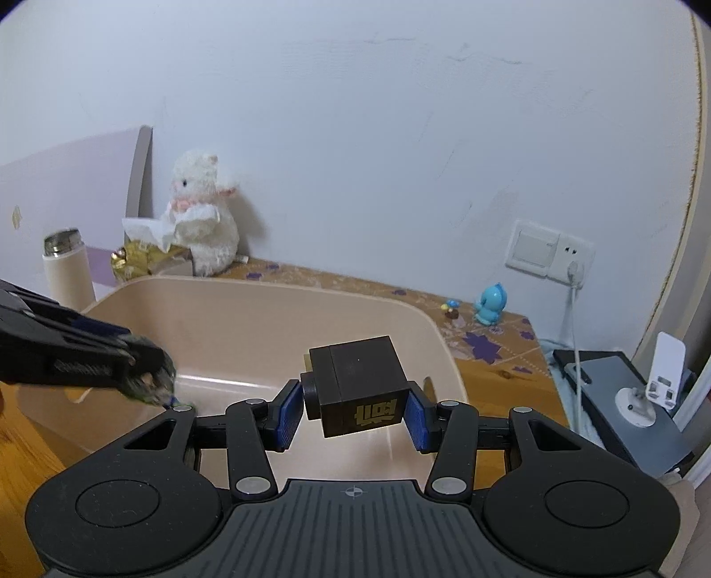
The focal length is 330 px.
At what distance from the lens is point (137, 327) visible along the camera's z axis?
0.939 feet

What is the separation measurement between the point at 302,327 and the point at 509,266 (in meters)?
0.43

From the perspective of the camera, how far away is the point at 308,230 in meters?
0.62

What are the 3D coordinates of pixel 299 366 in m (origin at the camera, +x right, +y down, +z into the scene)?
(-0.056, 0.055, 0.329)

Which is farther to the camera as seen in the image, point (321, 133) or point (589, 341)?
point (589, 341)

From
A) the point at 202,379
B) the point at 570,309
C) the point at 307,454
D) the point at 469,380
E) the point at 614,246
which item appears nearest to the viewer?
the point at 307,454

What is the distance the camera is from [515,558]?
0.04m

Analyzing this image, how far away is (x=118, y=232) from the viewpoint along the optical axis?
23.69 inches

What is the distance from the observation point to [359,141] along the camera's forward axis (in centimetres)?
52.1

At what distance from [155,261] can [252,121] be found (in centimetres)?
31.6

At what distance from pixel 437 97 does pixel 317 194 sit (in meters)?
0.28

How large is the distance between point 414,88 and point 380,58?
8.1 cm

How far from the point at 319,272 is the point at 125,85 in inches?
27.47

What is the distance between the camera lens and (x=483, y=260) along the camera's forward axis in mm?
568

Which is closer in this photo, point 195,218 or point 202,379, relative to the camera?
point 202,379

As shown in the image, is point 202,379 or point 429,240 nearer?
point 202,379

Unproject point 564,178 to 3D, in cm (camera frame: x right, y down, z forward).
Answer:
(36.6, -23.1, 46.3)

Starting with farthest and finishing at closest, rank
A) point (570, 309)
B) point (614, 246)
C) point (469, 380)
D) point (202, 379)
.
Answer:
point (570, 309) > point (614, 246) > point (469, 380) > point (202, 379)

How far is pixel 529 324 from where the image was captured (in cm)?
55.7

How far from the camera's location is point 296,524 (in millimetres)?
47

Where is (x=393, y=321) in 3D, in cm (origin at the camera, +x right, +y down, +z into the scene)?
(3.5, 0.9, 30.1)

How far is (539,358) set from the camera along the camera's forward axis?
0.46 metres

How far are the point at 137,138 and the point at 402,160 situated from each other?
22.54 inches
